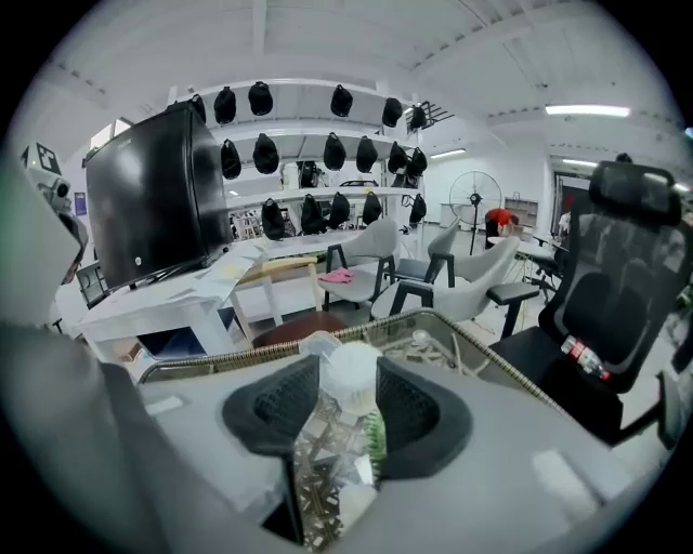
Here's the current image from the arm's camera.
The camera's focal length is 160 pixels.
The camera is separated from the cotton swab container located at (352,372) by 0.145 meters.
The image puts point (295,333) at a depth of 0.651 meters.
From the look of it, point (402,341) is 0.280 meters from the camera.
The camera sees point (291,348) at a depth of 0.261 meters.
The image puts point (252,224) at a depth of 4.986 meters.
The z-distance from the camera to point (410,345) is 0.269 meters.
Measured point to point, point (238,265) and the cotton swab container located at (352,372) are 0.431 meters apart.
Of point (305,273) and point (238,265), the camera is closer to point (238,265).
